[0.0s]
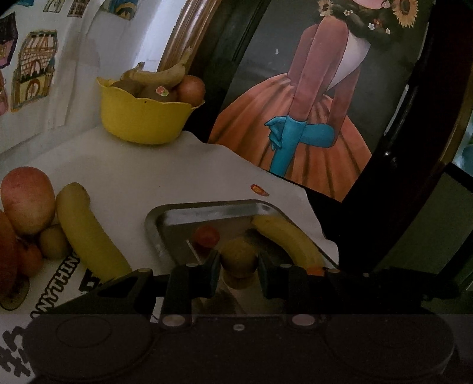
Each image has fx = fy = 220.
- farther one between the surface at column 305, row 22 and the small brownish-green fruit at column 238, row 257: The surface at column 305, row 22.
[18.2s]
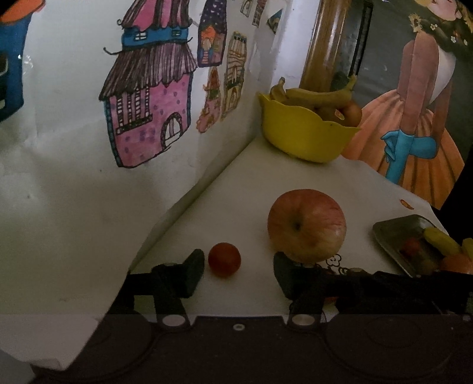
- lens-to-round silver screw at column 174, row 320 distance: 55 millimeters.
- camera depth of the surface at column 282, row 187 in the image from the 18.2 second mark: 311 millimeters.
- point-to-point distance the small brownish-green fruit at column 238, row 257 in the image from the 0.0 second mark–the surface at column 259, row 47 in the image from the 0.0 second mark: 701 millimeters.
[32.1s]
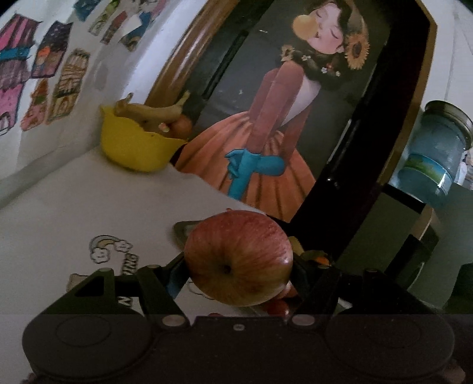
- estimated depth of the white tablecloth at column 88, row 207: 246 millimeters.
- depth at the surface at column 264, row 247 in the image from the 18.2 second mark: 204 millimeters.
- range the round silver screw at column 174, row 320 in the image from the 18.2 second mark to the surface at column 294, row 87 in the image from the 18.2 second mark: 566 millimeters.
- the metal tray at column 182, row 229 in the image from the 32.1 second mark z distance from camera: 309 millimeters.
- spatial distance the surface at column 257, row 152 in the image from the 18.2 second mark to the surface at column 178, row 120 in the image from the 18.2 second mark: 267 millimeters.
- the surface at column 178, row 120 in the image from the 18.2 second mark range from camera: 146 millimeters.
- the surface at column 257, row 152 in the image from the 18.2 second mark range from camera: 399 millimeters.
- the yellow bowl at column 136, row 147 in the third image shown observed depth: 382 millimeters.
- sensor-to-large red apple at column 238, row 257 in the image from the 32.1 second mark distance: 115 millimeters.
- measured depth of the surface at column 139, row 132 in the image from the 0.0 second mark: 342 millimeters.
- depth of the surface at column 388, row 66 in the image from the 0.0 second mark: 572 millimeters.
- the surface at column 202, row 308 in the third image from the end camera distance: 172 millimeters.
